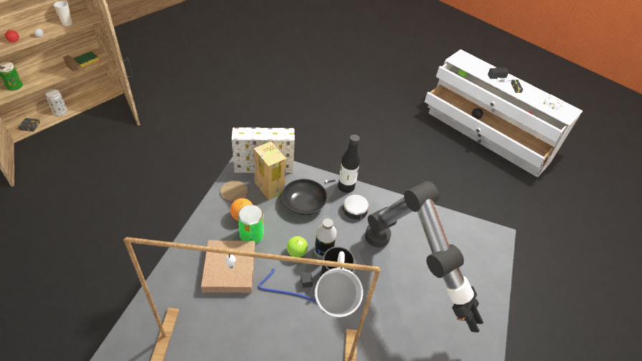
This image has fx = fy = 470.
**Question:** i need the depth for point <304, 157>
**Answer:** about 2.77 meters

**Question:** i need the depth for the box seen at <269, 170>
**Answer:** about 1.48 meters

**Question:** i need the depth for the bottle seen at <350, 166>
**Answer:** about 1.54 meters

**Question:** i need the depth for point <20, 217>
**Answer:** about 2.34 meters

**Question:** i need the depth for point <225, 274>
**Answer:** about 1.35 meters

